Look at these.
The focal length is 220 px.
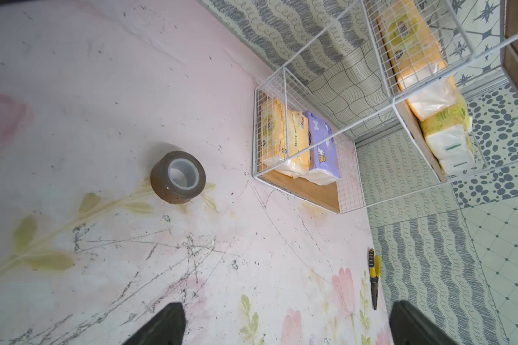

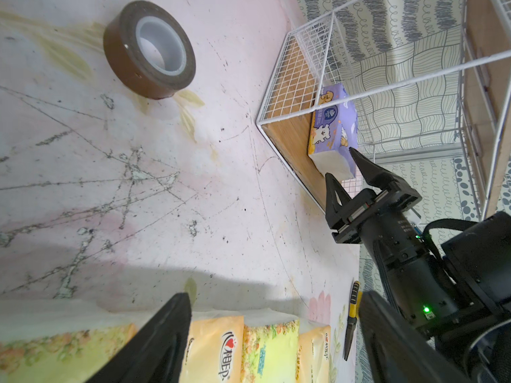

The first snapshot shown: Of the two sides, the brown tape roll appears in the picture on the left.
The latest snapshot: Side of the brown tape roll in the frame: left.
